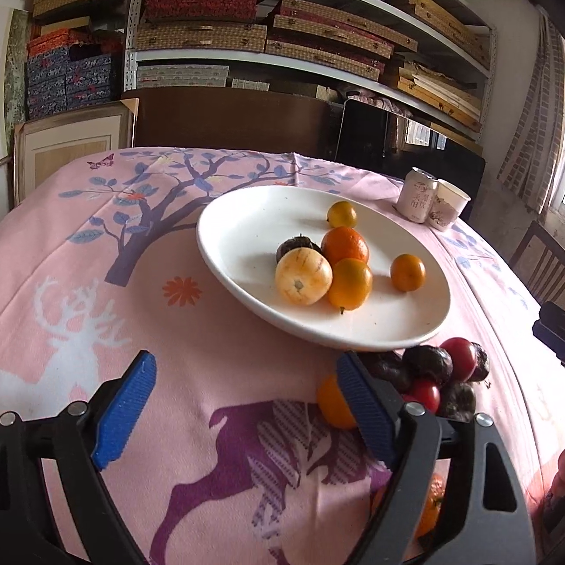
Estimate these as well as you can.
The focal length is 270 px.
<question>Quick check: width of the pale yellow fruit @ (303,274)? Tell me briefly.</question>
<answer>Looks like 1.6 inches.</answer>
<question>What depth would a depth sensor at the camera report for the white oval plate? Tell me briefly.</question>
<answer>Roughly 10.9 inches.</answer>
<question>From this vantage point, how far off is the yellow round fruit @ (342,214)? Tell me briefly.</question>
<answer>Roughly 11.7 inches from the viewpoint.</answer>
